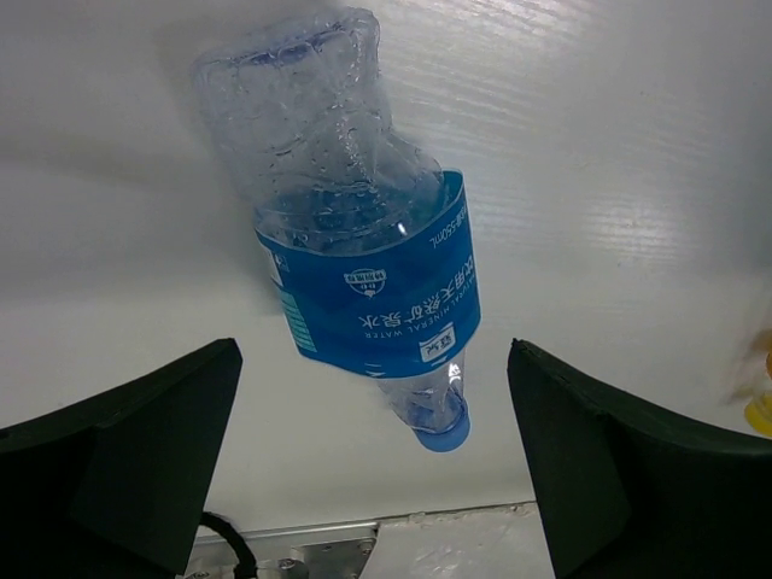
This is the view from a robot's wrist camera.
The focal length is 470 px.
### How far ahead of your fingertips is the bottle at <341, 192>, counting only the way the gripper faces?
1) 0.026 m
2) 0.246 m
3) 0.116 m
4) 0.054 m
1) 0.026 m

### Where's the blue cap relative to the claw, left or right?
1) right
2) left
1) right

### What's the horizontal offset of the bottle at <341, 192> from the tool tip in this view?
0.007 m left

### Please estimate how far the blue cap lies ahead of the gripper tips along its pointing axis.
1) 0.036 m
2) 0.021 m
2) 0.021 m

